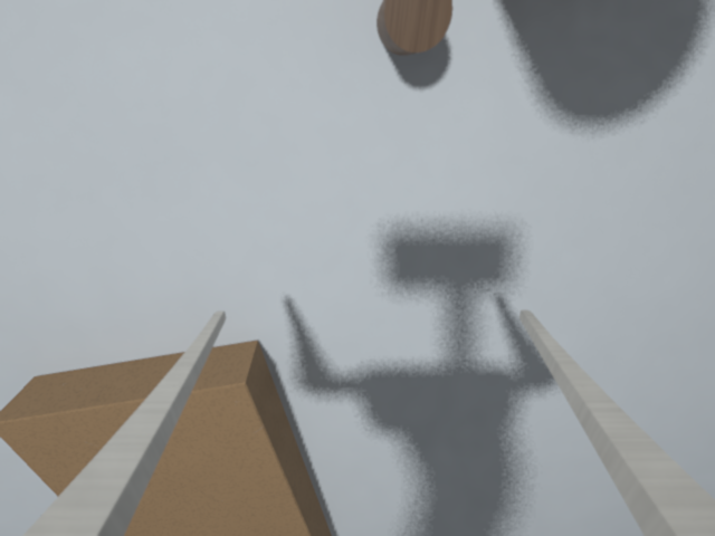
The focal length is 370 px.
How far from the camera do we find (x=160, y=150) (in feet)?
0.534

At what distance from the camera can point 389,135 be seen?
16.5cm

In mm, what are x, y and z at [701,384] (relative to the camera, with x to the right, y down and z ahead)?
(236, 80, 252)

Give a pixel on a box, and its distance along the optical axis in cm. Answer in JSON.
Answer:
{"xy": [206, 458], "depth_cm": 21.0}

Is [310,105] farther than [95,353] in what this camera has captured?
No

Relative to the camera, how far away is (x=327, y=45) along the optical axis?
0.483ft

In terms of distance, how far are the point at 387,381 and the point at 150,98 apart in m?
0.197

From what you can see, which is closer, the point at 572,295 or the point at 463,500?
the point at 572,295

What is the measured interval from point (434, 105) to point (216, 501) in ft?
0.850

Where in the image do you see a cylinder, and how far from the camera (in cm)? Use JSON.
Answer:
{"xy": [412, 25], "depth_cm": 12.2}

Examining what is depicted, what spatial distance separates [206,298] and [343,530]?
25.1cm

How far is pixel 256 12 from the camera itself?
14.1 centimetres

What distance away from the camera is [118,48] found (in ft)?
0.473

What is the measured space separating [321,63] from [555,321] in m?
0.190

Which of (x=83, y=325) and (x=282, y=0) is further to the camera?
(x=83, y=325)

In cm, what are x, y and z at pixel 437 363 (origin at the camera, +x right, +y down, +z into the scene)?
(5.0, 6.0, 23.1)

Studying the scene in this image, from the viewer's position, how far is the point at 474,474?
288 mm

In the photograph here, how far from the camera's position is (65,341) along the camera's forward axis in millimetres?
209

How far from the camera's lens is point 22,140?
0.519ft
